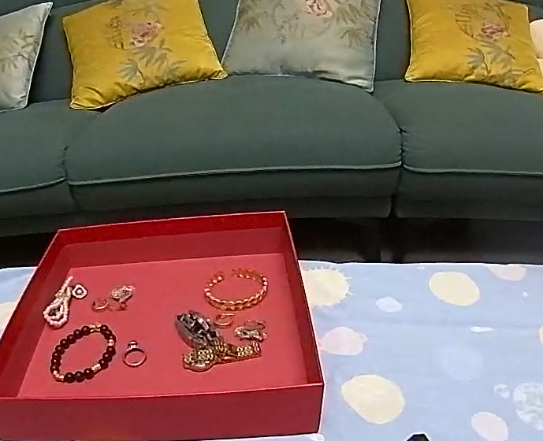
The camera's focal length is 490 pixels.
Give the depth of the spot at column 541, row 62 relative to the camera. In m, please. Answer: 1.248 metres.
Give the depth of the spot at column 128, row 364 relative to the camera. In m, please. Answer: 0.369 metres.
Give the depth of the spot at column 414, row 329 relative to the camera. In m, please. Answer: 0.401 metres.
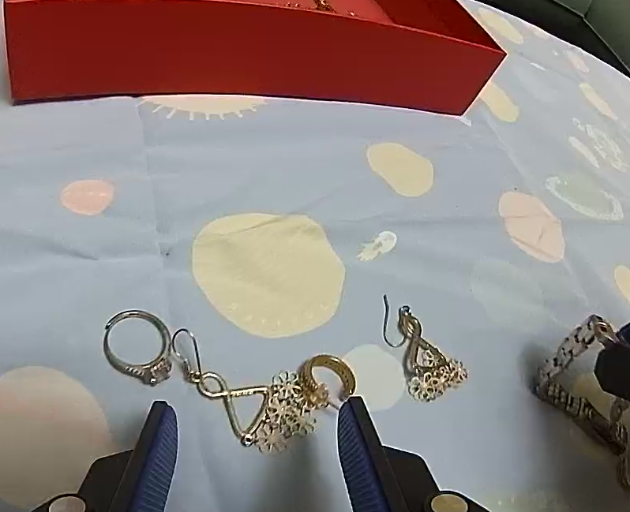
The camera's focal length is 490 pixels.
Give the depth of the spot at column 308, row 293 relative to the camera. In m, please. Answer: 0.168 metres.
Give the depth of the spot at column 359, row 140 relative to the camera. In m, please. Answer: 0.226 metres.
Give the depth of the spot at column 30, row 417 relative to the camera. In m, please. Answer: 0.113 metres.
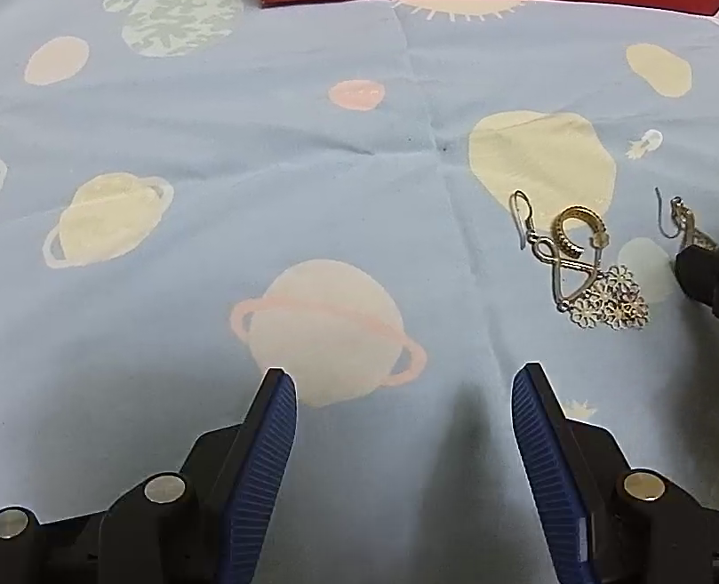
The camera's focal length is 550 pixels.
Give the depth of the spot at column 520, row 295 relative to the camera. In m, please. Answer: 0.158 metres.
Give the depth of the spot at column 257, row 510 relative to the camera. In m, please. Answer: 0.092 metres.
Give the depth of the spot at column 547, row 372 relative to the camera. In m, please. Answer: 0.150 metres.
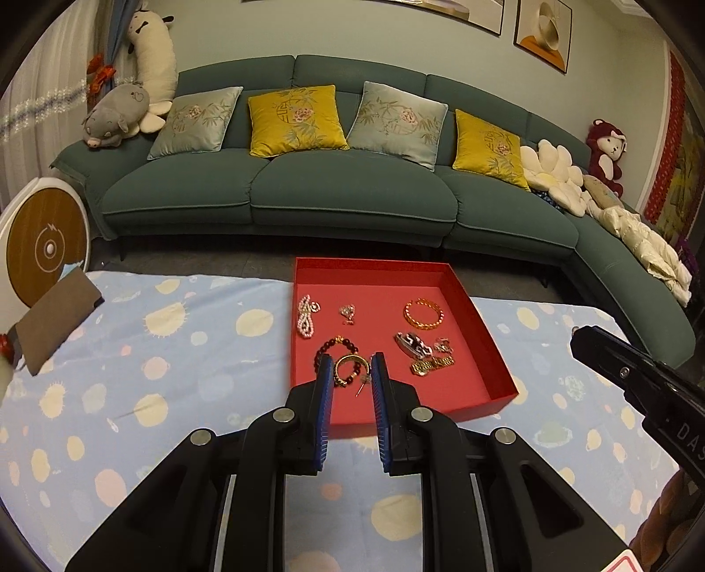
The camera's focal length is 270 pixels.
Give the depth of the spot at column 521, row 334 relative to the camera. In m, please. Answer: 0.388 metres.
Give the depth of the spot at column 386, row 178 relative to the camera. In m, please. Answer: 0.887 metres.
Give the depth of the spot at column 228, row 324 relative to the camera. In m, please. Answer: 0.335 metres.
